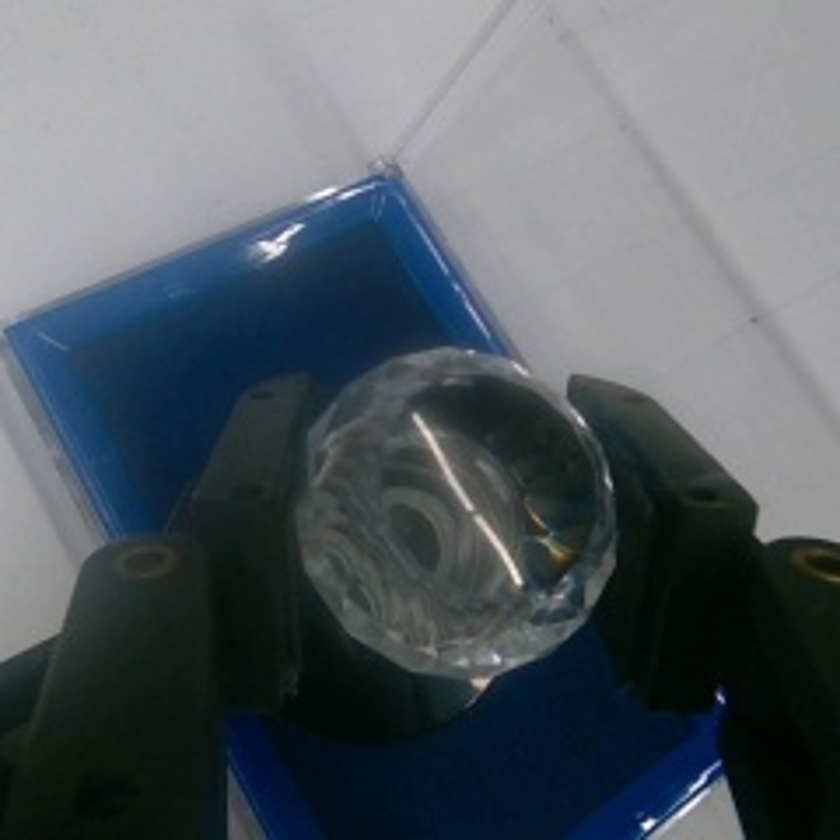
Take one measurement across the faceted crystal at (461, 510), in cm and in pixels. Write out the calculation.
Actual size ≈ 3.5 cm
Opposite edges: (328, 603), (584, 426)
Size in pixels = sqrt((584 - 328)^2 + (603 - 426)^2) = 311 px
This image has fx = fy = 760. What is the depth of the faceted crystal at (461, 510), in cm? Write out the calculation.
Depth = focal length * actual size / size in pixels = 760 * 3.5 / 311 = 8.6 cm
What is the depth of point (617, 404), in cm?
9.5
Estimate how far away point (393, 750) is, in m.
0.124
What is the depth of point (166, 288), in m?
0.143
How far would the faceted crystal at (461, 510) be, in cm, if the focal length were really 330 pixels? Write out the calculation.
Depth = focal length * actual size / size in pixels = 330 * 3.5 / 311 = 3.7 cm
